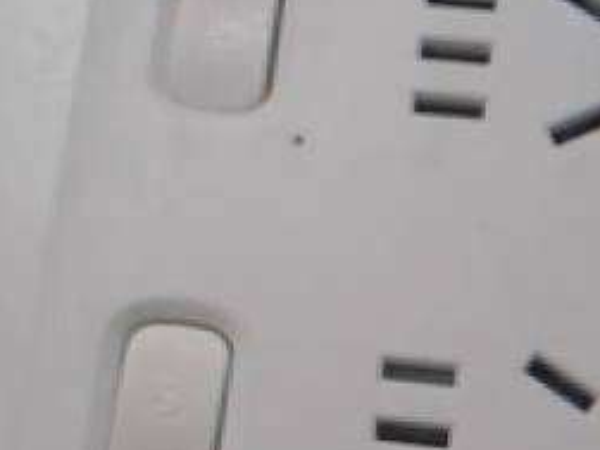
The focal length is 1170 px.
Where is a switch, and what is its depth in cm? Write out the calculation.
Position in the image: (172, 396)
Edges: (117, 402), (223, 417)
Apparent span = √((223 - 117)² + (417 - 402)²) = 107 px
Physical span ≈ 1.0 cm
Distance = focal length · physical span / apparent span = 1170 · 1.0 / 107 = 10.9 cm
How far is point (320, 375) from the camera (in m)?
0.11
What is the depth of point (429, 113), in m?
0.12
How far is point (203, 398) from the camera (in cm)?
11.2
